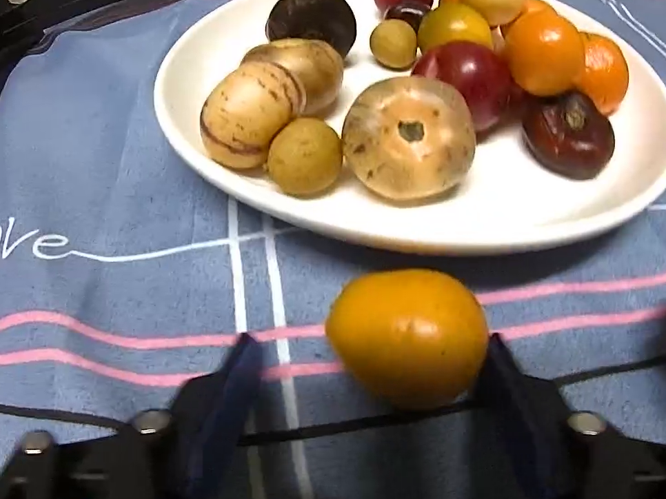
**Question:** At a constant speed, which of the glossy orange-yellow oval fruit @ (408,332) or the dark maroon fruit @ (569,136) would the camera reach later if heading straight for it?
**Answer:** the dark maroon fruit

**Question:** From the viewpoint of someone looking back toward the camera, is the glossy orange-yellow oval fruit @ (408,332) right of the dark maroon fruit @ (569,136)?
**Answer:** yes

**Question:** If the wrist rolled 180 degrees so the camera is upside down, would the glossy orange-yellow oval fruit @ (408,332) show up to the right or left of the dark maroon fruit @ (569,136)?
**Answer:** right

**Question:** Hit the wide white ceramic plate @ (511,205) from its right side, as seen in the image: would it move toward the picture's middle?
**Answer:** yes

